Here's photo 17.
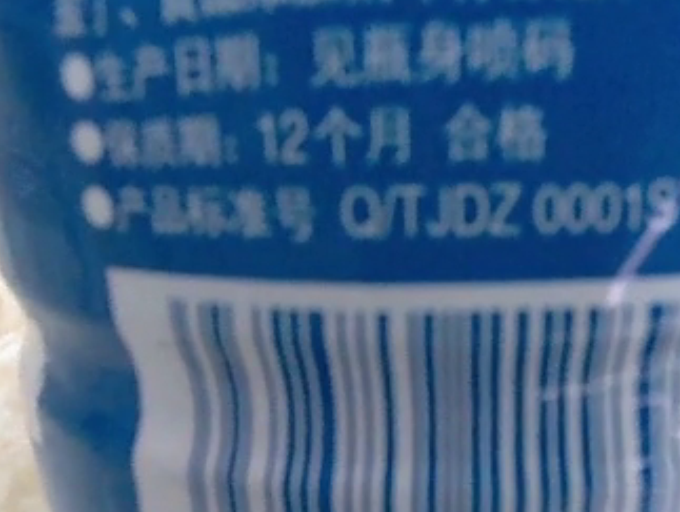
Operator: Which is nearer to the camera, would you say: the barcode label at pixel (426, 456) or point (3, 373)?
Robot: the barcode label at pixel (426, 456)
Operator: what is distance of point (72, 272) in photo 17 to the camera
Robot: approximately 58 mm
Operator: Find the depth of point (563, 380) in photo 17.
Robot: approximately 49 mm
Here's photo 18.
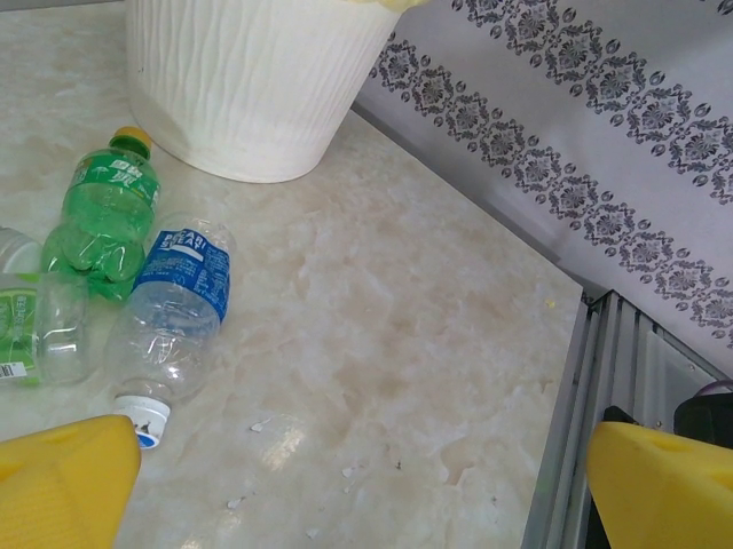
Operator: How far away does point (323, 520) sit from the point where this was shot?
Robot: approximately 298 mm
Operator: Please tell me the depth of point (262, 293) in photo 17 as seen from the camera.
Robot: approximately 52 mm
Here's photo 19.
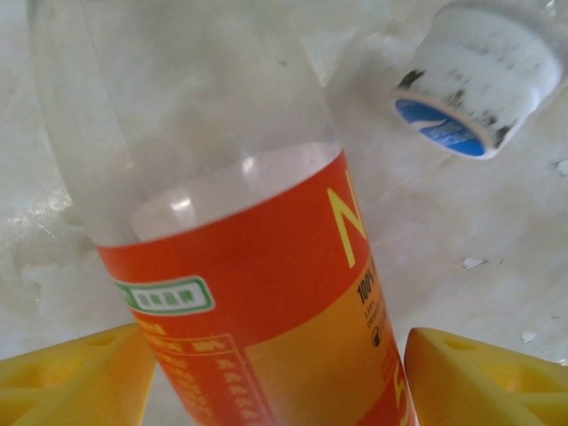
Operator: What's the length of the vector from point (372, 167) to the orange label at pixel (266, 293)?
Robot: approximately 76 mm
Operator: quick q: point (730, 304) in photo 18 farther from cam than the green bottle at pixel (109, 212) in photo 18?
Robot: yep
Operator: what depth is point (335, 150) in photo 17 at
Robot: approximately 50 mm
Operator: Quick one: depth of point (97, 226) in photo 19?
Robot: approximately 104 mm
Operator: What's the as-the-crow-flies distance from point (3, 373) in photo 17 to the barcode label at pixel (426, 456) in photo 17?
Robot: approximately 374 mm
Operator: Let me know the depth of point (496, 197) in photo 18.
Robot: approximately 650 mm
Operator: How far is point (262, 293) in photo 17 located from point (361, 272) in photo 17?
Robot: approximately 7 mm
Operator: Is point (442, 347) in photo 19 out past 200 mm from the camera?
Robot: nope
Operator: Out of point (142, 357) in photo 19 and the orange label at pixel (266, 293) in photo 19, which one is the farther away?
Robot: point (142, 357) in photo 19
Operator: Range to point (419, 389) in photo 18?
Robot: approximately 396 mm
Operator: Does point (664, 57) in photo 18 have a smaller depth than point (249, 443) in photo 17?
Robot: nope
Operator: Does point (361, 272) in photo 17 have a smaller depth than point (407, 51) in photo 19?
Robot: yep
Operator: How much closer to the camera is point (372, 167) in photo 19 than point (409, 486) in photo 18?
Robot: 219 mm
